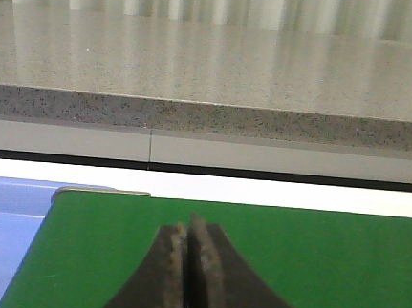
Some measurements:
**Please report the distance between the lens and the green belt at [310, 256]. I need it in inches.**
14

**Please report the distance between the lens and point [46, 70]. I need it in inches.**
24

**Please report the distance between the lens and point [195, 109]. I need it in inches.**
22

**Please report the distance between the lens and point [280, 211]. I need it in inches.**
16

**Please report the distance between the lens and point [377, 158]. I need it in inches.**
23

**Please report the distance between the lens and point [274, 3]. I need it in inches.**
40

